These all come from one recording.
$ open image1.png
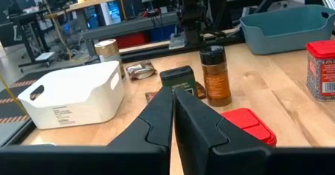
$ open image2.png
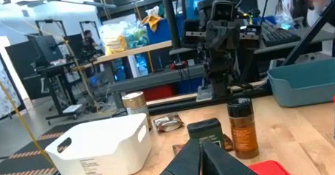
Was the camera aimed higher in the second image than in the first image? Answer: Yes
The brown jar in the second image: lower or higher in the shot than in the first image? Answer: Lower
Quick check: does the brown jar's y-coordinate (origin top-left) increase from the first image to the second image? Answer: Yes
